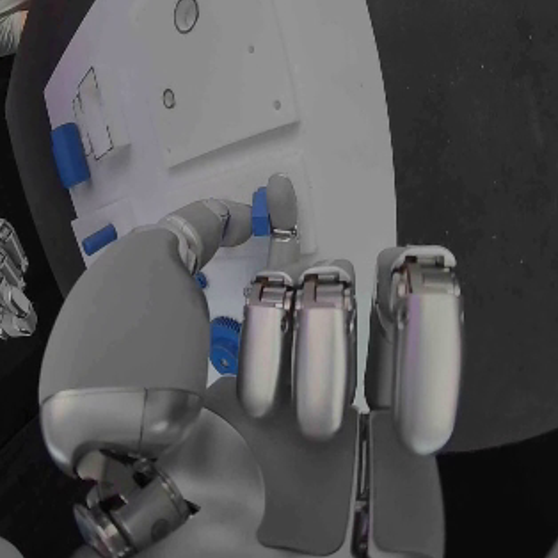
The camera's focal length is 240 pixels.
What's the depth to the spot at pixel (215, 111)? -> roughly 13 cm
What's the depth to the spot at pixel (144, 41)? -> roughly 12 cm
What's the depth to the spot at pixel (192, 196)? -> roughly 17 cm
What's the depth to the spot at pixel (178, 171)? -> roughly 17 cm
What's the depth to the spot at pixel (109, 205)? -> roughly 20 cm
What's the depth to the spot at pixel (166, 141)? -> roughly 15 cm
